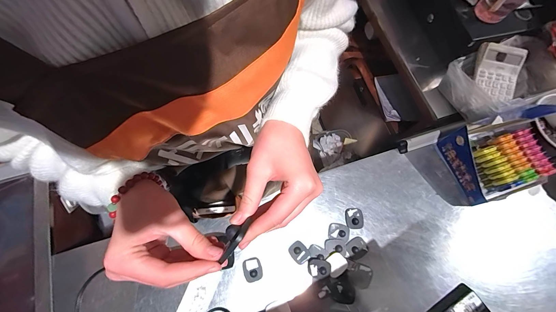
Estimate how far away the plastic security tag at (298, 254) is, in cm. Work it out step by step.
Endpoints: (291, 244), (307, 260)
Physical size ≈ 4.9 cm
Size in pixels = √((307 - 291)² + (260 - 244)²) = 23 px
Focal length ≈ 250 px
Distance = focal length · physical size / size in pixels = 250 · 4.9 / 23 = 53.3 cm
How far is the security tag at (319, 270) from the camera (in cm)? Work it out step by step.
Endpoints: (307, 268), (330, 268)
Physical size ≈ 4.9 cm
Size in pixels = 330 - 307 = 23 px
Distance = focal length · physical size / size in pixels = 250 · 4.9 / 23 = 53.3 cm
